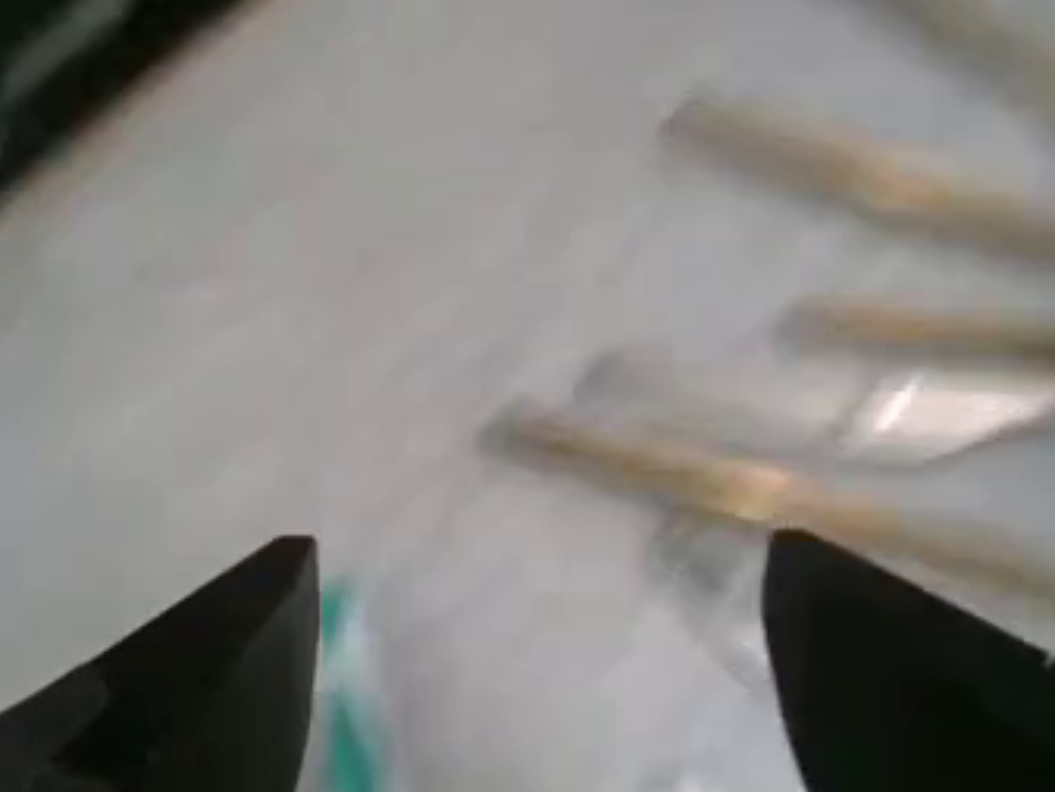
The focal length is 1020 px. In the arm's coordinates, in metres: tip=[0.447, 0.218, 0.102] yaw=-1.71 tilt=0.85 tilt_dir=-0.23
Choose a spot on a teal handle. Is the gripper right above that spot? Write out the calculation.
Teal handle: pixel (355, 777)
Going straight down, the gripper lands at: (429, 751)
Offset right in the picture ≈ -0.014 m
Offset up in the picture ≈ -0.005 m
Picture right, in the arm's axes = (cos(yaw), sin(yaw)) = (cos(-1.71), sin(-1.71)) = (-0.139, -0.990)
Picture up, in the arm's axes = (-sin(yaw), cos(yaw)) = (0.990, -0.139)
Move = offset right · picture right + offset up · picture up = -0.014 · (-0.139, -0.990) + (-0.005) · (0.990, -0.139) = (-0.003, 0.015) m
Goal = tip + move = (0.447, 0.218) + (-0.003, 0.015) = (0.444, 0.233) m
Length of the move = √((-0.003)² + 0.015²) = 0.015 m
Lined up (within 0.02 m)? 0.015 < 0.02, so yes
